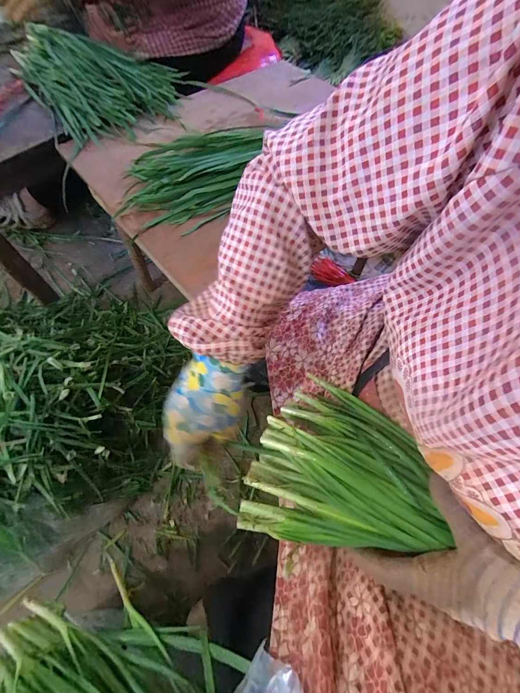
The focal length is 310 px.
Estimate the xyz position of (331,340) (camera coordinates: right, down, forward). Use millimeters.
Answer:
(95, -9, 411)

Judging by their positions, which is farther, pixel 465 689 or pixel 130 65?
pixel 130 65

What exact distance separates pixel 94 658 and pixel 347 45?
1722 mm

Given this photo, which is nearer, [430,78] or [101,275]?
[430,78]

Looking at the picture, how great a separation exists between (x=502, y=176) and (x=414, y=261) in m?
0.079

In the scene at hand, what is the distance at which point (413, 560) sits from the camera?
250 mm

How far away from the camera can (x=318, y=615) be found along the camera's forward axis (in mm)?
260

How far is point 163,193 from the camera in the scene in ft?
1.586

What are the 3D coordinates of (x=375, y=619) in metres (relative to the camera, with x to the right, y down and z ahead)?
(0.093, 0.220, 0.257)

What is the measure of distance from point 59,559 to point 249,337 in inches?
24.83

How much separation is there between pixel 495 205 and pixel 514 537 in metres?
0.189

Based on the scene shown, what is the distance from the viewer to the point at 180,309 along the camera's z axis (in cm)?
33.1

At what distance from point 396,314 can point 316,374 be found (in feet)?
0.552

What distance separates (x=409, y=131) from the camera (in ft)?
0.590

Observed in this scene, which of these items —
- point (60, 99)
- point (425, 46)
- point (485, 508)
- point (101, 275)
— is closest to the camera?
point (425, 46)

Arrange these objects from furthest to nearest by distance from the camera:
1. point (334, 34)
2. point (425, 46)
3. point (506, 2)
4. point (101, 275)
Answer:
point (334, 34) > point (101, 275) > point (425, 46) > point (506, 2)

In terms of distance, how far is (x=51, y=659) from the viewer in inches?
10.55

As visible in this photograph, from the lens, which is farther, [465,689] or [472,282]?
[465,689]

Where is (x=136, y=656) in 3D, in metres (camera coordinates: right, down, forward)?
(-0.110, 0.275, 0.282)

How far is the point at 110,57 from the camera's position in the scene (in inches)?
22.57

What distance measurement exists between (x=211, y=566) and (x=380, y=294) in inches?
23.60

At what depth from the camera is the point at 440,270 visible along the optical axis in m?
0.215

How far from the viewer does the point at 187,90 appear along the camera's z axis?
0.636 m
